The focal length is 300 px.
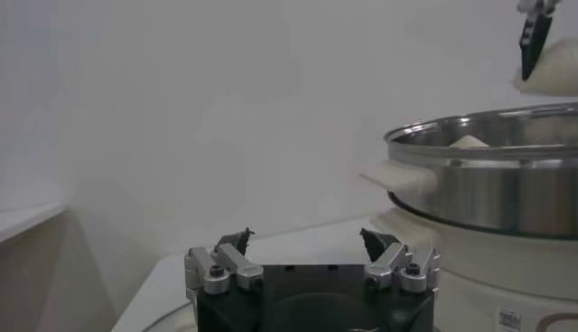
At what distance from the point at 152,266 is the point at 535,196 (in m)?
0.714

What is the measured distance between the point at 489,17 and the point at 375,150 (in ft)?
1.239

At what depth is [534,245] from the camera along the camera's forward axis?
0.229 meters

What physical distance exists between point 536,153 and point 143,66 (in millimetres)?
633

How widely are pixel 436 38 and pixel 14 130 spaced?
2.945ft

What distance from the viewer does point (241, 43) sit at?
1.960 feet

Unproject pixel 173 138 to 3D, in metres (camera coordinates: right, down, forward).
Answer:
(-0.246, -0.061, 0.625)

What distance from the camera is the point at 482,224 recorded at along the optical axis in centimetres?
24.7

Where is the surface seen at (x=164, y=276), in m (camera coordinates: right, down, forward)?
(-0.242, 0.210, 0.568)

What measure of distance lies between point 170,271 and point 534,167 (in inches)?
23.51

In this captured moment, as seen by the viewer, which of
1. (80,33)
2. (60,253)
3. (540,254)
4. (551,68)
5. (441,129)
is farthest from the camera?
(60,253)

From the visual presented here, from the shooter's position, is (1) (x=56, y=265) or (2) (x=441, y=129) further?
(1) (x=56, y=265)

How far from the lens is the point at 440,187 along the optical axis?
10.53 inches

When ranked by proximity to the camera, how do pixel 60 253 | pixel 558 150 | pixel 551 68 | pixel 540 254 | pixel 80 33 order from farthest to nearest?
1. pixel 60 253
2. pixel 80 33
3. pixel 551 68
4. pixel 540 254
5. pixel 558 150

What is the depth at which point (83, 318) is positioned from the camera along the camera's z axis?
0.699 m

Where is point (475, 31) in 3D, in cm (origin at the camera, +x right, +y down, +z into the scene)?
(40.6, -29.9, 64.6)

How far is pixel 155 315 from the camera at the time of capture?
0.459 metres

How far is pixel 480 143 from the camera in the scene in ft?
1.263

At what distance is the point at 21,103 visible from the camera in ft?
1.913

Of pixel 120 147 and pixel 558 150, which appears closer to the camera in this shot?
pixel 558 150

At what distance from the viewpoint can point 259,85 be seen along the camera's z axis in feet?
2.031

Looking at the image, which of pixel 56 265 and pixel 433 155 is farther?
pixel 56 265

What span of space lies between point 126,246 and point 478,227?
2.252 ft
